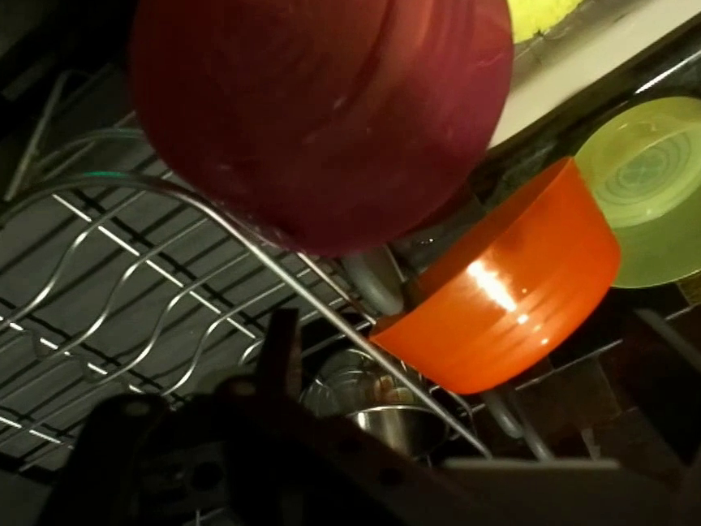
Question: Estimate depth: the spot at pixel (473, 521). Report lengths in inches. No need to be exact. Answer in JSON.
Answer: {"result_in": 3}

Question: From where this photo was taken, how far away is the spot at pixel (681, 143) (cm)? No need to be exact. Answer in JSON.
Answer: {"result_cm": 35}

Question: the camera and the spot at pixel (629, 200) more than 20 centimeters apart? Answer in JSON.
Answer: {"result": true}

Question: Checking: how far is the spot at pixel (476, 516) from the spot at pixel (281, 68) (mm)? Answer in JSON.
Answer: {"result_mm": 111}

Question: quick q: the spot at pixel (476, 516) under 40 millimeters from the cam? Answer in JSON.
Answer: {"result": false}

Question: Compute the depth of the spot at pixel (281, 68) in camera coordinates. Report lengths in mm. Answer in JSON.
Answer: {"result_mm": 145}

